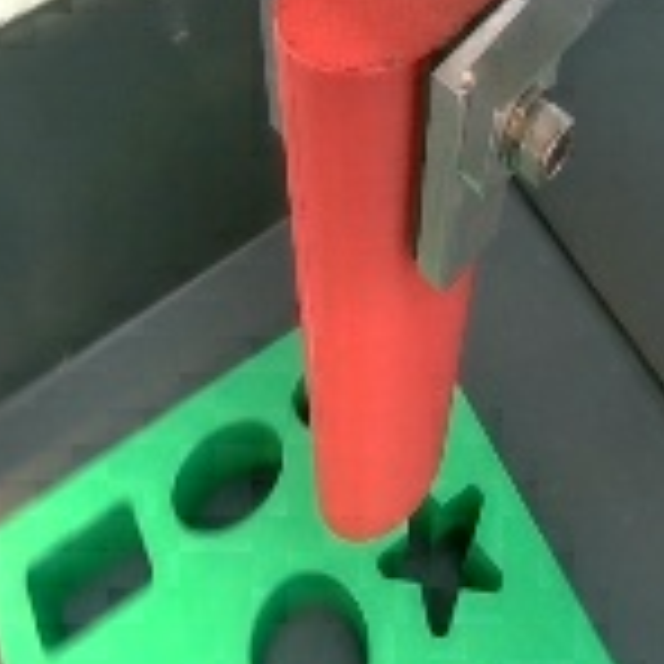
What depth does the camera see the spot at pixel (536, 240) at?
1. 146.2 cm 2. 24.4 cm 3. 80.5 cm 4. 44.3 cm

4

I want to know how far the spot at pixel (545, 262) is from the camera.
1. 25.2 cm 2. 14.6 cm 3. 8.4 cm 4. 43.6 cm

4

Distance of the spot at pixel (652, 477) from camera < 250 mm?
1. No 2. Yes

1

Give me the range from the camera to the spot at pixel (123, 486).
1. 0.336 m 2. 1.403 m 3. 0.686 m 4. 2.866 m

1

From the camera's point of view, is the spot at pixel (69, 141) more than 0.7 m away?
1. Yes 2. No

2

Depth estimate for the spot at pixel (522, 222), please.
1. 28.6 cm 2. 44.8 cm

2

